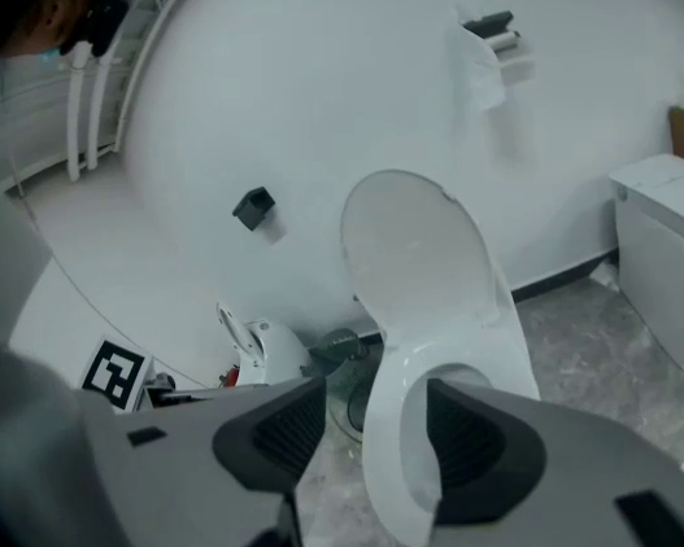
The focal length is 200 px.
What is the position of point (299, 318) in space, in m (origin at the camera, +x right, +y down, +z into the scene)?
(-0.302, 0.309, 1.346)

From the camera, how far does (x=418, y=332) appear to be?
0.481 m

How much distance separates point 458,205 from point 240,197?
3.326 feet

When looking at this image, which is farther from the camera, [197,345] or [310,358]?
[197,345]

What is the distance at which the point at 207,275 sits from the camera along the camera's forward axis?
4.852 feet

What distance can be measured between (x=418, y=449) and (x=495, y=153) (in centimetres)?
90.5

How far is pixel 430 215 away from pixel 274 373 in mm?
977

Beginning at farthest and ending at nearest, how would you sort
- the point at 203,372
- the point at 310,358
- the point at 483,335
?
1. the point at 203,372
2. the point at 310,358
3. the point at 483,335

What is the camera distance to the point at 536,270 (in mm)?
618

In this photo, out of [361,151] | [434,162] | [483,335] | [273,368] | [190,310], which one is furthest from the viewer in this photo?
[190,310]

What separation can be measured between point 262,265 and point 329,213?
0.574 metres

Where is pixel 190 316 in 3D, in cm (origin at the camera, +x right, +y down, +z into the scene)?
(-127.0, 34.1, 143.3)

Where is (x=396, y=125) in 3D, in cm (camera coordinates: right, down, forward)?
(17.2, -51.9, 57.3)

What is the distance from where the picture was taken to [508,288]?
0.371 m

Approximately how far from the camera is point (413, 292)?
1.571 ft

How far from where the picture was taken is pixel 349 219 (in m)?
0.488

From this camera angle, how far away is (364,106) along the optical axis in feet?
1.885

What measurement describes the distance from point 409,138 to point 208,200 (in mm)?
1123

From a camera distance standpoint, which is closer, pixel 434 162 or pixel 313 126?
pixel 434 162

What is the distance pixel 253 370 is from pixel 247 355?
9.6cm

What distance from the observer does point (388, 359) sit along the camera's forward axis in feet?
1.547

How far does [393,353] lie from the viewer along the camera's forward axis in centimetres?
47.8
